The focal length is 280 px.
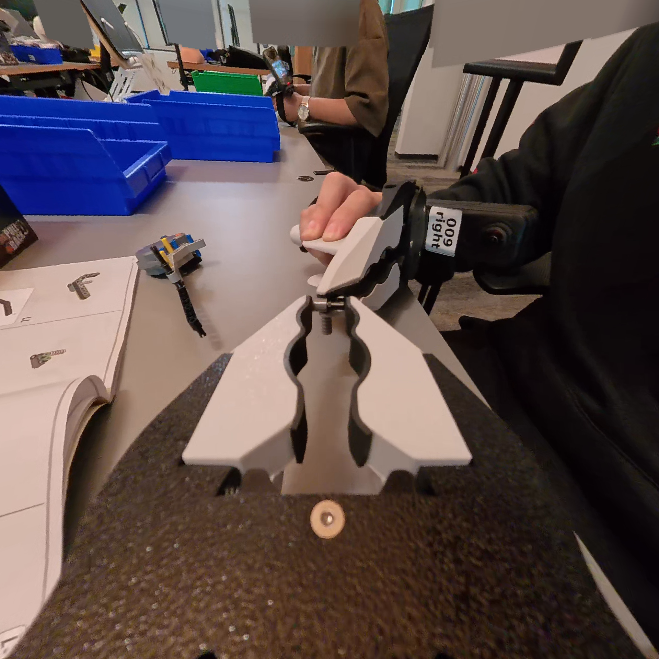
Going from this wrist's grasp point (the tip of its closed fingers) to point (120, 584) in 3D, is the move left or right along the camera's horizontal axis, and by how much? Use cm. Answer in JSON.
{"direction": "left", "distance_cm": 3.2}

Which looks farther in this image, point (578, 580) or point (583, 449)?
point (583, 449)

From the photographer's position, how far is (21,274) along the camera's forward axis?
279mm

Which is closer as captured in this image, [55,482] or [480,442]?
[480,442]

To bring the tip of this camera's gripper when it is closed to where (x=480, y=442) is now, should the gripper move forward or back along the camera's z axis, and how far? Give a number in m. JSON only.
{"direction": "back", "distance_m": 0.085}

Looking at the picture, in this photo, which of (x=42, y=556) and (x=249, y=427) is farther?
(x=42, y=556)

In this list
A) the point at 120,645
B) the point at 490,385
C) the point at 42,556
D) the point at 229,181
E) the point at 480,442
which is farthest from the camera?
the point at 229,181

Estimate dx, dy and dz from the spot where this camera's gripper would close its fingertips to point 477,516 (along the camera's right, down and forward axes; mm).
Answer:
(29, 51, -99)

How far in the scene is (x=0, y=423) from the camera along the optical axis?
0.141m

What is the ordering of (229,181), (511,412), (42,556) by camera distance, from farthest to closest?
(229,181), (511,412), (42,556)

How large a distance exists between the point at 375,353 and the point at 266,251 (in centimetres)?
28.9

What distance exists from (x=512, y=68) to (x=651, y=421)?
63.2cm

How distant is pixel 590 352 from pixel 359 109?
934 mm

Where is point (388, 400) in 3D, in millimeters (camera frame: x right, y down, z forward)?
(17, 20, 79)

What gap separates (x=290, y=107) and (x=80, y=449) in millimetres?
1128

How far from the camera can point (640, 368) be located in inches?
7.95

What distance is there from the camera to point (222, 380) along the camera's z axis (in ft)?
0.278

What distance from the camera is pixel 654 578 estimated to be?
0.178m

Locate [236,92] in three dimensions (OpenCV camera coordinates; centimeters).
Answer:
(-42.0, -106.8, 124.6)

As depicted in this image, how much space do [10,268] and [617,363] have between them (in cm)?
56.6

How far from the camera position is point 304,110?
2.995 ft

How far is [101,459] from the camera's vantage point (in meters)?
0.164

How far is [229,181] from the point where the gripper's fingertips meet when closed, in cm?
49.1

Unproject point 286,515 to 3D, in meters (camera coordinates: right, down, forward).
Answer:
(-0.008, 0.034, 0.051)

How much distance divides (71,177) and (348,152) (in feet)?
2.912

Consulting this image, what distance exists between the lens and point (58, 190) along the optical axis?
354 millimetres

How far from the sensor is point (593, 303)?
233 mm
